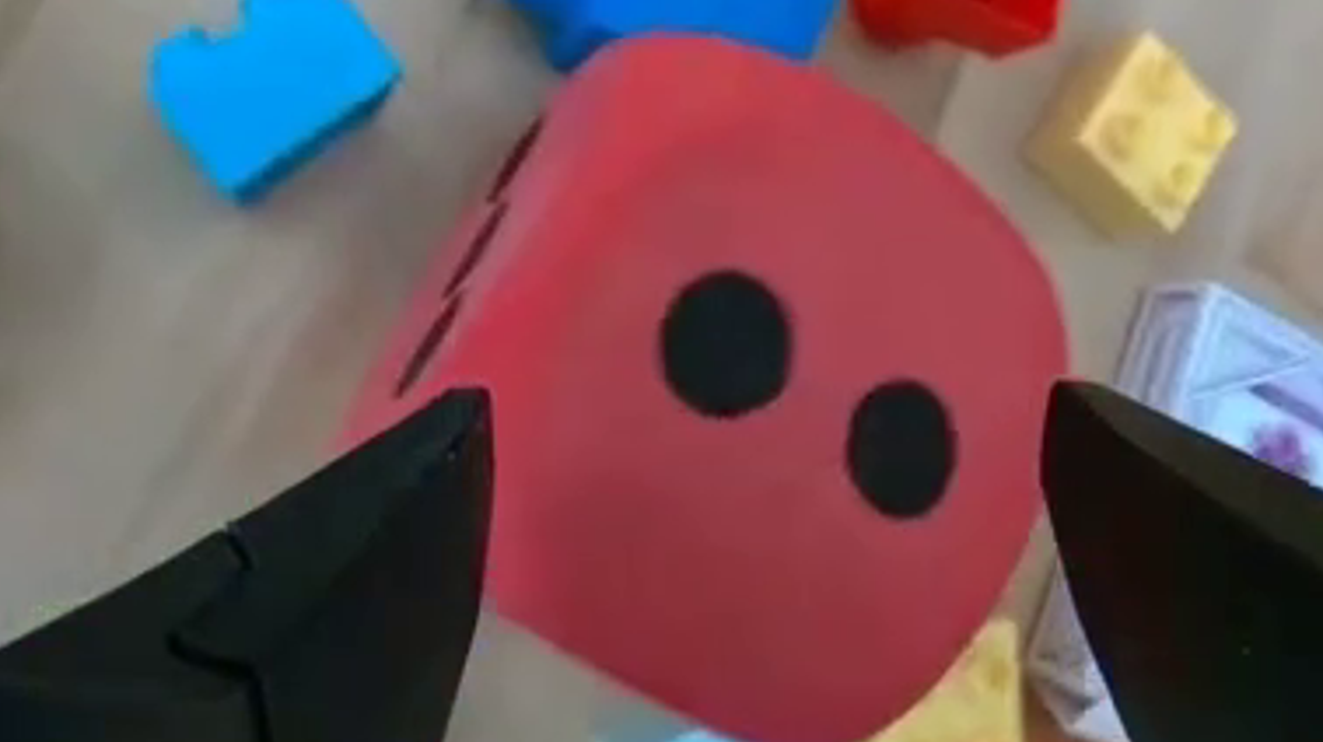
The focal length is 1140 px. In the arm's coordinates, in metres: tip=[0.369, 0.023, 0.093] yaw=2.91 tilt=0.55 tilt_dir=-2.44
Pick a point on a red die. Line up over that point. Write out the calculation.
Red die: pixel (754, 432)
Spot straight below the gripper: (682, 410)
Gap right in the image ≈ 0.010 m
Gap up in the image ≈ -0.003 m
Image right, in the arm's axes = (cos(yaw), sin(yaw)) = (cos(2.91), sin(2.91)) = (-0.973, 0.230)
Image up, in the arm's axes = (-sin(yaw), cos(yaw)) = (-0.230, -0.973)
Move = gap right × image right + gap up × image up = 0.010 × (-0.973, 0.230) + (-0.003) × (-0.230, -0.973) = (-0.009, 0.005) m
Goal = tip + move = (0.369, 0.023) + (-0.009, 0.005) = (0.360, 0.028) m
Distance to move = √((-0.009)² + 0.005²) = 0.010 m
Lined up before moving (within 0.02 m)? 0.010 < 0.02, so yes
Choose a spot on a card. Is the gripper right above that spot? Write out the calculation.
Card: pixel (1261, 404)
Spot straight below the gripper: (682, 410)
Gap right in the image ≈ 0.158 m
Gap up in the image ≈ -0.007 m
Image right, in the arm's axes = (cos(yaw), sin(yaw)) = (cos(2.91), sin(2.91)) = (-0.973, 0.230)
Image up, in the arm's axes = (-sin(yaw), cos(yaw)) = (-0.230, -0.973)
Move = gap right × image right + gap up × image up = 0.158 × (-0.973, 0.230) + (-0.007) × (-0.230, -0.973) = (-0.152, 0.043) m
Goal = tip + move = (0.369, 0.023) + (-0.152, 0.043) = (0.217, 0.066) m
Distance to move = √((-0.152)² + 0.043²) = 0.158 m
Lined up (within 0.02 m)? 0.158 ≥ 0.02, so no
